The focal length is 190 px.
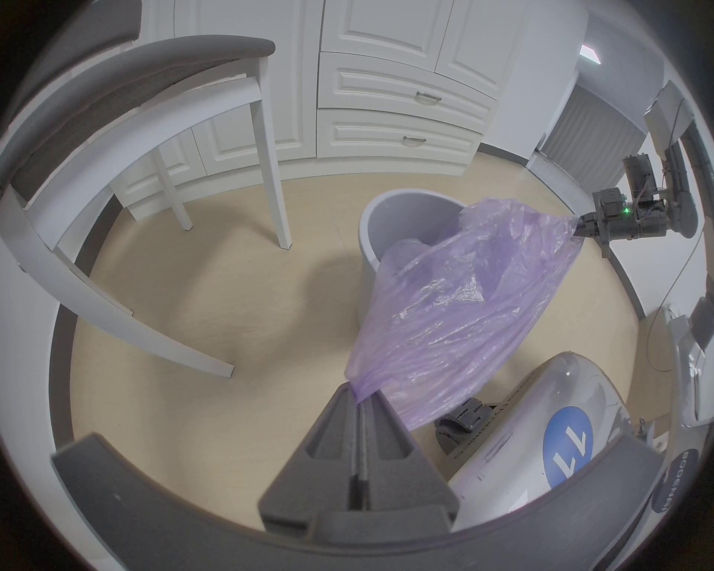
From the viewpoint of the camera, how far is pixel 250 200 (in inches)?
23.10

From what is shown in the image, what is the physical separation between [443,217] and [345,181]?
0.528 metres

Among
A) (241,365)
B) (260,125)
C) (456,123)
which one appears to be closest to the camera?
(260,125)

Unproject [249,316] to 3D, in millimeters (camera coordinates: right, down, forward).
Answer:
(-232, 64, 384)

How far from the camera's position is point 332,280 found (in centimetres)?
45.6

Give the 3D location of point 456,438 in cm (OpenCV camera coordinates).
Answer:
(14.5, 22.0, 21.3)

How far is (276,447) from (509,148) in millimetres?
2587

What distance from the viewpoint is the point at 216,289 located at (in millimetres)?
404

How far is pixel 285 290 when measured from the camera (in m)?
0.427

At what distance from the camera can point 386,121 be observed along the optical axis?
56.3 cm

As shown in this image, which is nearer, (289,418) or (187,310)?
(289,418)

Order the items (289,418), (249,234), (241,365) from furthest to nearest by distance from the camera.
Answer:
(249,234), (241,365), (289,418)

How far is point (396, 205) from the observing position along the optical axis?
0.919 ft

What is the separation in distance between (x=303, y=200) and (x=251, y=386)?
22.25 inches

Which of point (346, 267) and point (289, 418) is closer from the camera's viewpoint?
point (289, 418)

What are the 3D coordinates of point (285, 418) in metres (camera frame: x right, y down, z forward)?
(-0.128, 0.237, 0.292)

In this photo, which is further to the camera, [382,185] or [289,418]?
[382,185]

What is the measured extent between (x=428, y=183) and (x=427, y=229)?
623 mm

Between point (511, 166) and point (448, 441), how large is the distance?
2.275m

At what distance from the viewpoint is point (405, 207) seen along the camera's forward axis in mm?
291

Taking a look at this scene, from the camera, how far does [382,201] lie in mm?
251

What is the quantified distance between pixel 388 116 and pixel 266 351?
823 millimetres

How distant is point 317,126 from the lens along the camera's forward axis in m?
0.522
